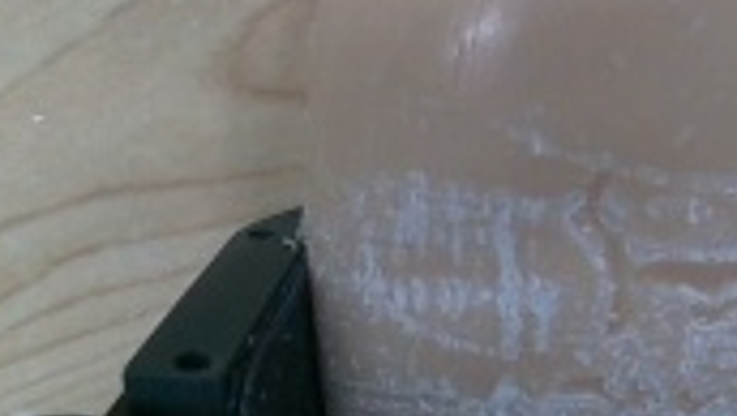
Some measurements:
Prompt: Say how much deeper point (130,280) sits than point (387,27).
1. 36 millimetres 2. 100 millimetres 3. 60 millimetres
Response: 1. 36 millimetres

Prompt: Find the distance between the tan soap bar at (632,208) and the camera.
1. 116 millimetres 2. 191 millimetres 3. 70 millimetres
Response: 3. 70 millimetres

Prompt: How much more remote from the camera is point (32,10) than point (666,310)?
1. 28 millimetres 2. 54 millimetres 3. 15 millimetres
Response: 1. 28 millimetres

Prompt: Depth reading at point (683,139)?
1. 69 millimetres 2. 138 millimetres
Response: 1. 69 millimetres

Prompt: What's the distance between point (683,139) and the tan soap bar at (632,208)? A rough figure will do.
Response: 7 millimetres

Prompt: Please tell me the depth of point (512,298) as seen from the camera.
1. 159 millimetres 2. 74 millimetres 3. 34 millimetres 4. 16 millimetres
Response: 2. 74 millimetres

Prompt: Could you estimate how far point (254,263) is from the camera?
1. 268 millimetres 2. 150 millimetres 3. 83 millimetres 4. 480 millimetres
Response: 3. 83 millimetres

